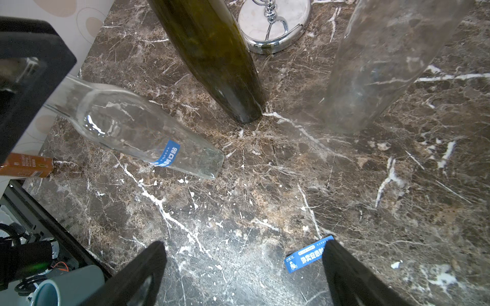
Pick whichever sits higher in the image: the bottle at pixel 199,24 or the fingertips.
The bottle at pixel 199,24
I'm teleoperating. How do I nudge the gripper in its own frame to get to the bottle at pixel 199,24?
1.6 inches to the left, then 4.5 inches up, then 4.5 inches forward
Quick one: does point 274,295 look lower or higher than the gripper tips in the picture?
Lower
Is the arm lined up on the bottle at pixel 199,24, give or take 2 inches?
No
